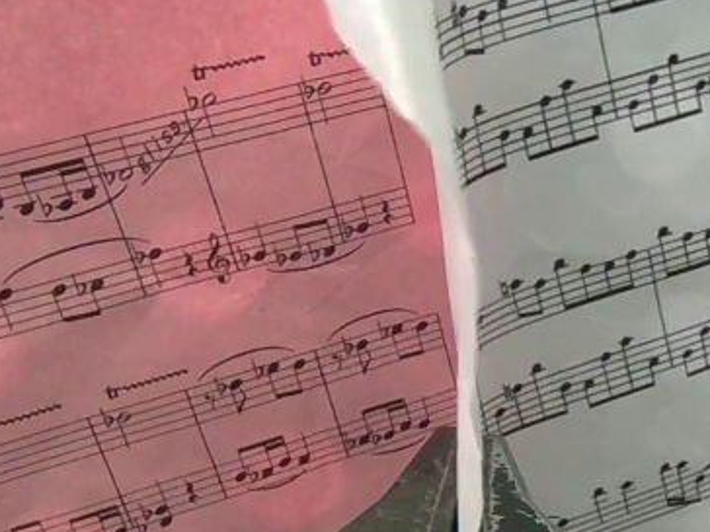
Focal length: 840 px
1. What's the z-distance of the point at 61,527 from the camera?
15.4 centimetres.
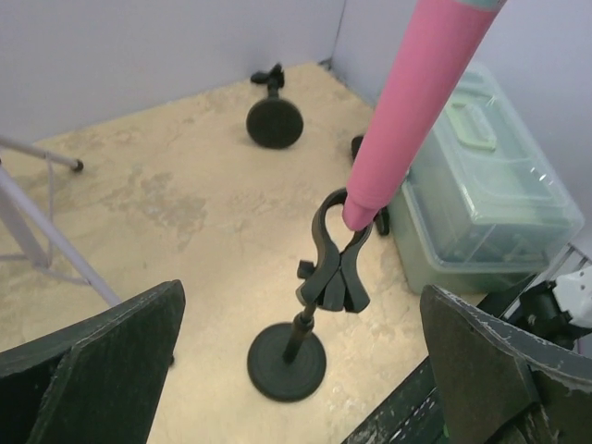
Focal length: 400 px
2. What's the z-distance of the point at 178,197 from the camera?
70.7 centimetres.
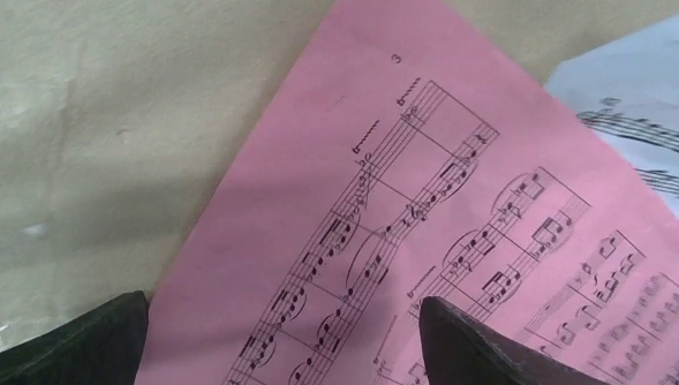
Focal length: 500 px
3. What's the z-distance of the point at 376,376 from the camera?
17.3 centimetres.
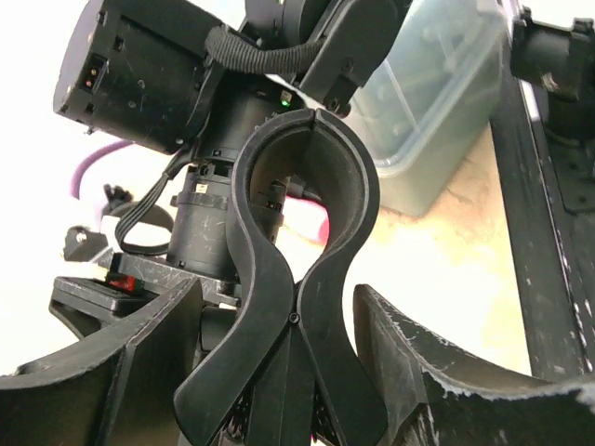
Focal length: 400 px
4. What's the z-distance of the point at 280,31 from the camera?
19.2 centimetres.
